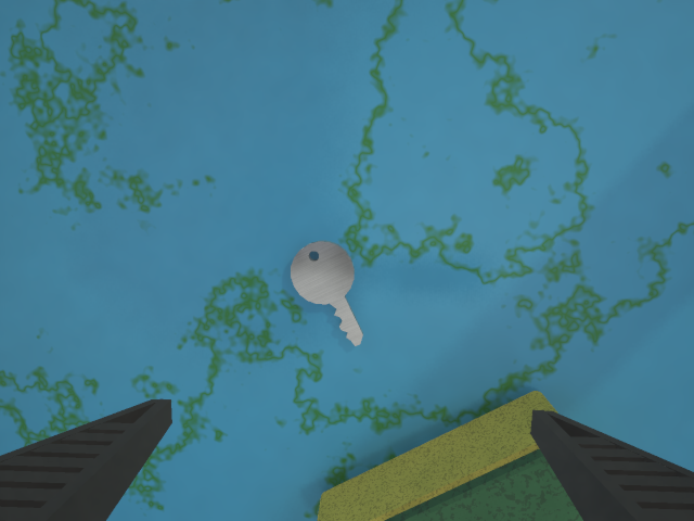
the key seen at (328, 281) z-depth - 17 cm
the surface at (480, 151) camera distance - 16 cm
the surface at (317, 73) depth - 16 cm
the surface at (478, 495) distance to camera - 14 cm
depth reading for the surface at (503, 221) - 17 cm
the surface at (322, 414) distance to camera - 19 cm
